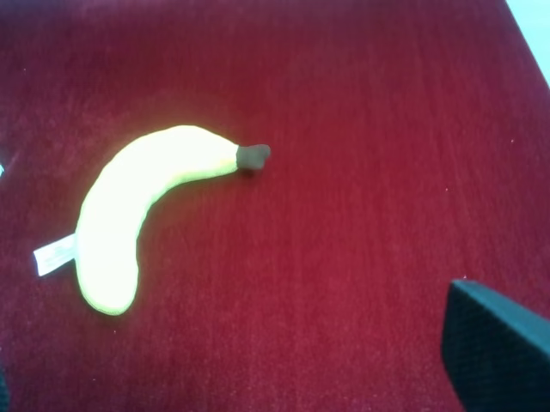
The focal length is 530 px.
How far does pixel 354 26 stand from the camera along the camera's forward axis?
1.764 ft

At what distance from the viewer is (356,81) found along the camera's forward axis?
1.622 ft

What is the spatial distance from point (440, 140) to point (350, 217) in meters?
0.115

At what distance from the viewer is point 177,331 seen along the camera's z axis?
0.361 m

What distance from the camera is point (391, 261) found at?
39.0 centimetres

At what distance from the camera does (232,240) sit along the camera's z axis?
0.400 metres

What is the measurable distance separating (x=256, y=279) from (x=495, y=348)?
0.940ft

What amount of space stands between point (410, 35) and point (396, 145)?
0.146 m

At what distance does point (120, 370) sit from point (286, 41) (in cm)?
34.5

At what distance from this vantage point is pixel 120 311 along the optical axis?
1.155ft

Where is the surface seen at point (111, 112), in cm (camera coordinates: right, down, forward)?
(-15.0, -9.3, 47.2)

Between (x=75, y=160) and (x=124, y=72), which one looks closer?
(x=75, y=160)

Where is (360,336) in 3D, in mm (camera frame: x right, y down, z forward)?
(55, 81, 359)

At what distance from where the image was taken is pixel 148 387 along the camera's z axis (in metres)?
0.341

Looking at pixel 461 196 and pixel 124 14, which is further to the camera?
pixel 124 14

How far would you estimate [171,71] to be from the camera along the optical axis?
0.501 meters

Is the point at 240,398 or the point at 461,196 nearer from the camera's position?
the point at 240,398

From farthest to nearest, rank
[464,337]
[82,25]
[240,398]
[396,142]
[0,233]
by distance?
[82,25]
[396,142]
[0,233]
[240,398]
[464,337]

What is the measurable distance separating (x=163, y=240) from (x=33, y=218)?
105 millimetres

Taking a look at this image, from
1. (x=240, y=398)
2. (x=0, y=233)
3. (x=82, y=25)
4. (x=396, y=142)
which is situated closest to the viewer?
(x=240, y=398)

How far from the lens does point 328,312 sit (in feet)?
1.210

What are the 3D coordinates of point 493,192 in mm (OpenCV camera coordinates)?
(171, -19, 425)

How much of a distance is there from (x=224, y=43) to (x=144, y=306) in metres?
0.282
